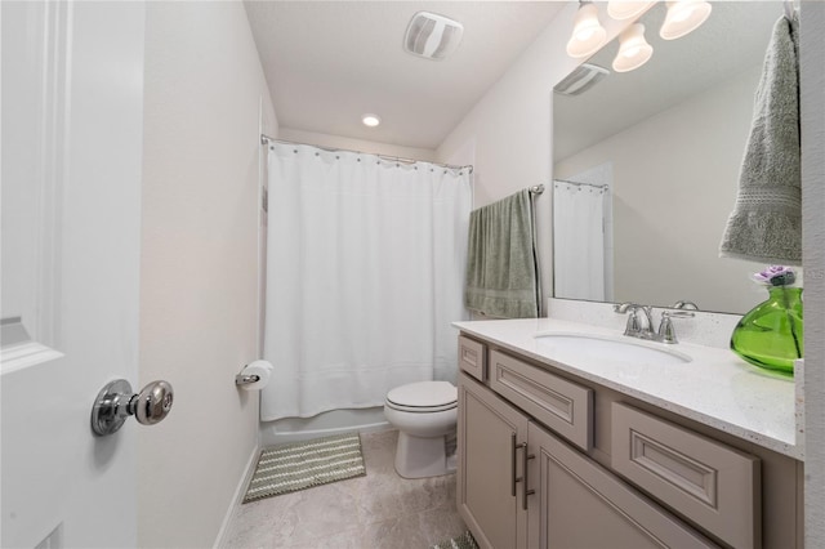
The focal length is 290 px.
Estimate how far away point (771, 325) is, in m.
0.586
